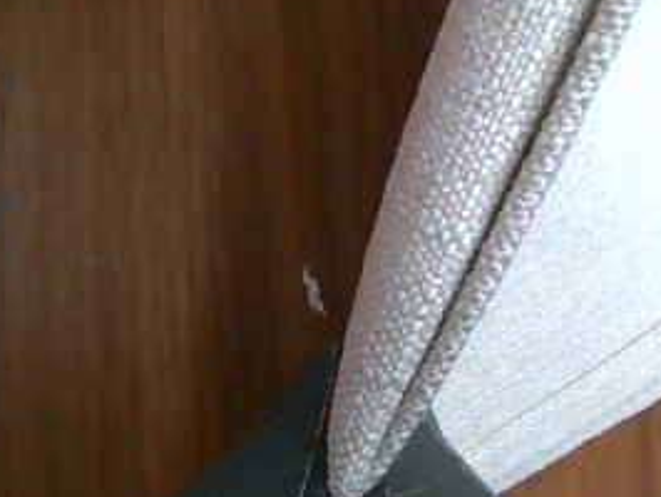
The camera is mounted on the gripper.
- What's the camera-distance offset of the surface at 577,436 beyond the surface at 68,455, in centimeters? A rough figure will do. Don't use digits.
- Four centimetres
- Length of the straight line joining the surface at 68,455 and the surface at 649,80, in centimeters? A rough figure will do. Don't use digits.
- Fourteen centimetres
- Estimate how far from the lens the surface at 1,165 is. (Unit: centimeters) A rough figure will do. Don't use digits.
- Fifteen centimetres
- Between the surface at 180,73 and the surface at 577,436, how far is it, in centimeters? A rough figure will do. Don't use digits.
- Ten centimetres
